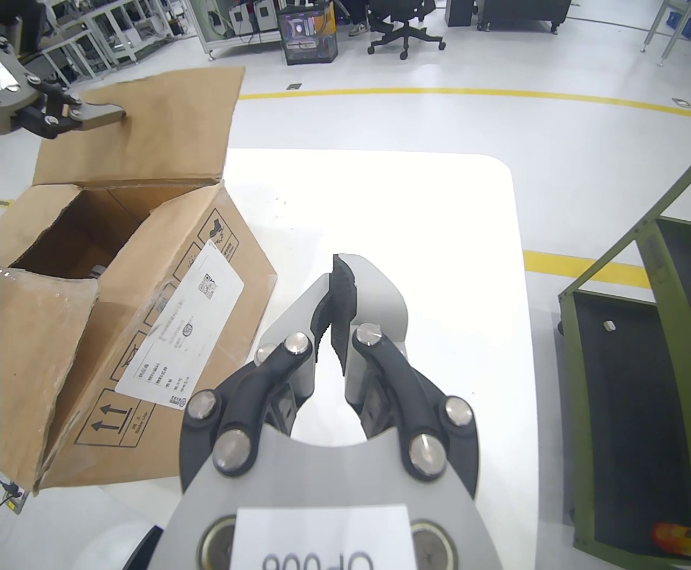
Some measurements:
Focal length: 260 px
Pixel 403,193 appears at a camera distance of 41.8 centimetres.
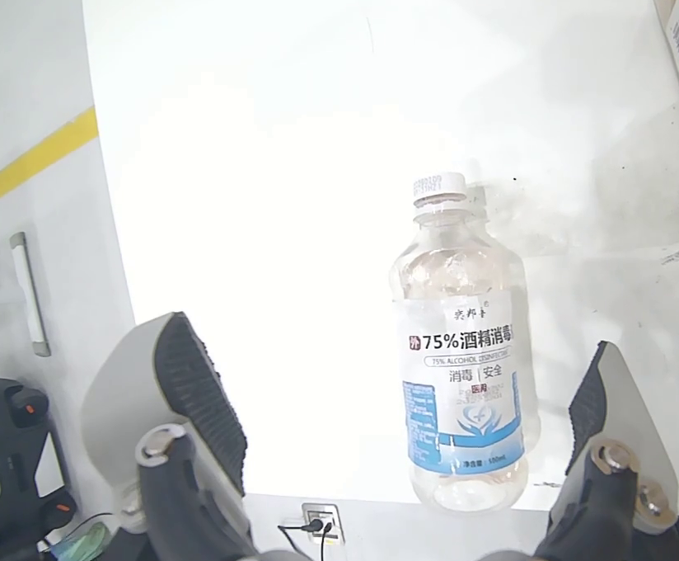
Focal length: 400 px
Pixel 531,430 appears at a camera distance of 22.1 centimetres.
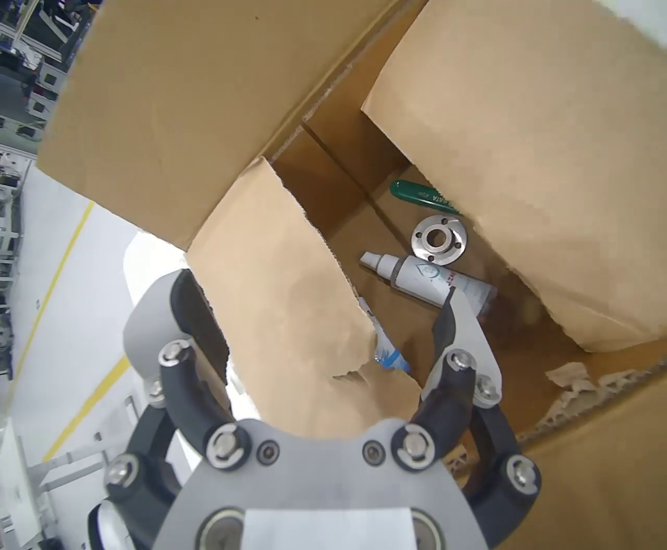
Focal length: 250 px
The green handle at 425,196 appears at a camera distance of 27.8 centimetres.
